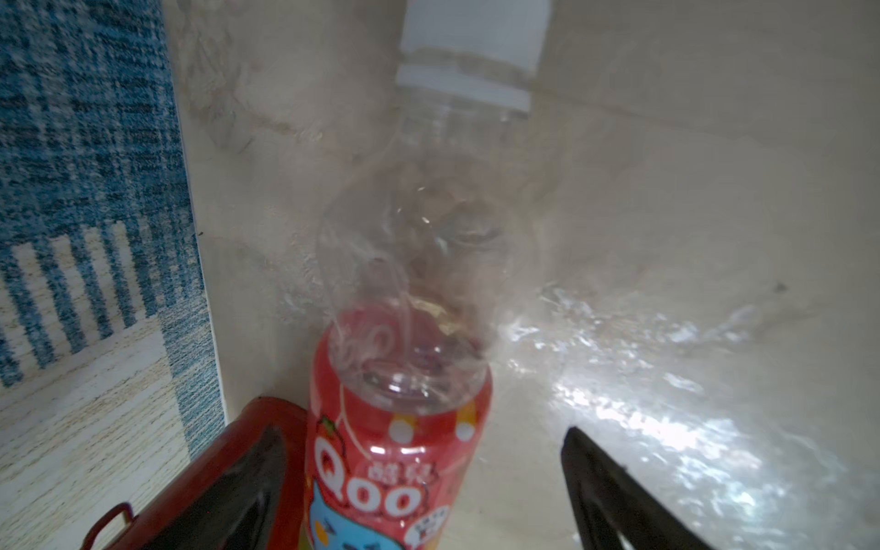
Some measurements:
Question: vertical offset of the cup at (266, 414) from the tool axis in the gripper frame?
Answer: Down by 6.7 centimeters

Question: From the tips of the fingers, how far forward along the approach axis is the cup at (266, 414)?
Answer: 6.3 centimeters

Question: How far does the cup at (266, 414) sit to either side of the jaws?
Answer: Left by 9.4 centimeters

